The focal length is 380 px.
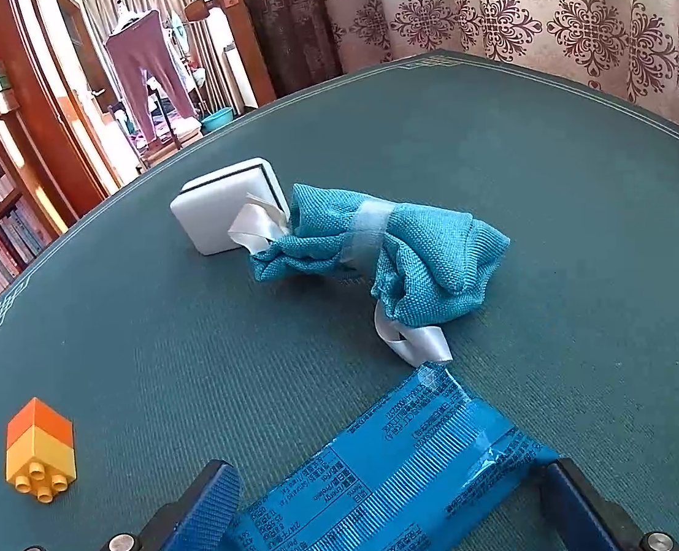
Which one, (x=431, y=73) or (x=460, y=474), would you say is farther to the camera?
(x=431, y=73)

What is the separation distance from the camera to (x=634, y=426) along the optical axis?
9.5cm

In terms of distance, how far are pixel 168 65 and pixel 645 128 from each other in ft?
8.758

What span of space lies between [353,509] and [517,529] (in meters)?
0.052

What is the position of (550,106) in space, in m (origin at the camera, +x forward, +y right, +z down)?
(0.301, 0.192, -0.176)

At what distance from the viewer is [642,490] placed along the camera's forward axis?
7.8cm

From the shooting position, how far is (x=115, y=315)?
0.224 metres

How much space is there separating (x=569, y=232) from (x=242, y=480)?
192mm

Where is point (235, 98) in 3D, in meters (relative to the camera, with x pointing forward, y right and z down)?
(3.839, -1.205, -2.033)

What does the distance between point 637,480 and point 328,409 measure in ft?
0.382

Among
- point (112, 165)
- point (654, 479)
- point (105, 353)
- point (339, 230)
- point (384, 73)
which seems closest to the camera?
point (654, 479)

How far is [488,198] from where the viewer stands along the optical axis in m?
0.206

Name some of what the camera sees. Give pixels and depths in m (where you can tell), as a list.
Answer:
- orange-yellow toy brick (41,448)
- teal cloth pouch (389,249): 0.136 m
- white box (224,206): 0.204 m
- blue snack packet (383,500): 0.087 m

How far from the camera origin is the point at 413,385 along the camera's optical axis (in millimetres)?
110

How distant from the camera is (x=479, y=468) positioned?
0.282 feet

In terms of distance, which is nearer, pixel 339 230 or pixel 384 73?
pixel 339 230

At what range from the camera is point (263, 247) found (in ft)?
0.540

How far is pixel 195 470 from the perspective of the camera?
130mm
